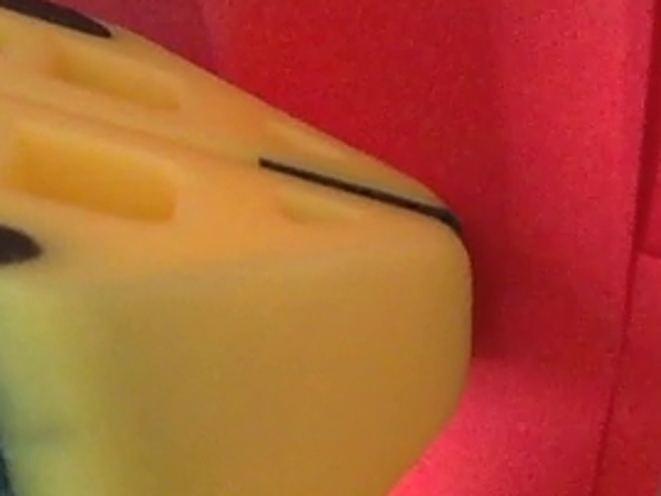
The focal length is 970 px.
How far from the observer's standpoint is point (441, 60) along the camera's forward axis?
76 mm

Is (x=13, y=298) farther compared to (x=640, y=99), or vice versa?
(x=640, y=99)

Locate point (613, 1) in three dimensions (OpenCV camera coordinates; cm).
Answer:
(1.9, -1.7, 6.6)

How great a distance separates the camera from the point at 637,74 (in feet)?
0.218

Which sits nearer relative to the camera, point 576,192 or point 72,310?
point 72,310

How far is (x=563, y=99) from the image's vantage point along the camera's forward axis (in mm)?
70

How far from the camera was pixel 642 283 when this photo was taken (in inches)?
2.69

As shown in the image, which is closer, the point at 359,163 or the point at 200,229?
the point at 200,229

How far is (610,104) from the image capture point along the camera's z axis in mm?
68

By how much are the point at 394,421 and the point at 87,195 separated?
2.5 centimetres

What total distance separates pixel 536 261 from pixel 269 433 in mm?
28

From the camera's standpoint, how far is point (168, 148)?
0.209ft

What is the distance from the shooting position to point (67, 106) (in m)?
0.067

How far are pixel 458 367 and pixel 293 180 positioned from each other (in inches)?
0.75

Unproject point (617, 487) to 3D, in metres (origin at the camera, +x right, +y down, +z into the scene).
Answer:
(0.022, 0.019, 0.072)

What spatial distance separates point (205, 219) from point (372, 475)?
0.072 feet

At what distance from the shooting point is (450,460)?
0.081m

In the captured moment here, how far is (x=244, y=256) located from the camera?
2.10 inches

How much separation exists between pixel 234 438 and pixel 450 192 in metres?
0.032

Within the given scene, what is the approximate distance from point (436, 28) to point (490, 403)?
1.17 inches

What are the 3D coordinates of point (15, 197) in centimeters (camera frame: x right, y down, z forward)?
(-1.6, -0.2, 5.1)
